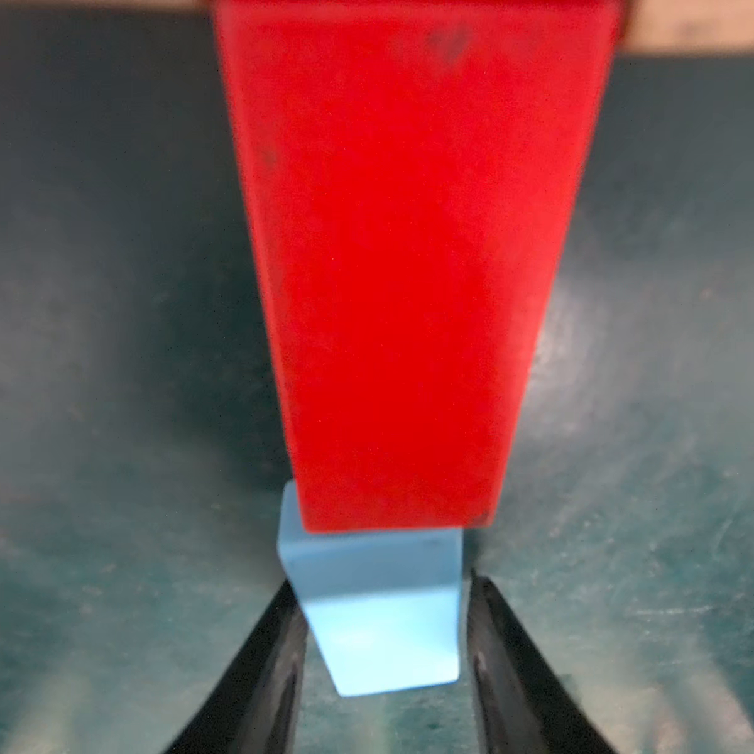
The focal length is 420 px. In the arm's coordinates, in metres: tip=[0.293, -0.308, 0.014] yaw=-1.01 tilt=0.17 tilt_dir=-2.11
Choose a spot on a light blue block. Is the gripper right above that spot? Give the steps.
Light blue block: at (376, 614)
Going straight down, the gripper lands at: (388, 607)
Gap right in the image ≈ -0.003 m
Gap up in the image ≈ 0.015 m
Image right, in the arm's axes = (cos(yaw), sin(yaw)) = (cos(-1.01), sin(-1.01)) = (0.532, -0.847)
Image up, in the arm's axes = (-sin(yaw), cos(yaw)) = (0.847, 0.532)
Move = gap right · image right + gap up · image up = -0.003 · (0.532, -0.847) + 0.015 · (0.847, 0.532) = (0.011, 0.011) m
Goal = tip + move = (0.293, -0.308) + (0.011, 0.011) = (0.304, -0.297) m
Distance to move = √(0.011² + 0.011²) = 0.016 m
Lined up (within 0.02 m)? 0.016 < 0.02, so yes
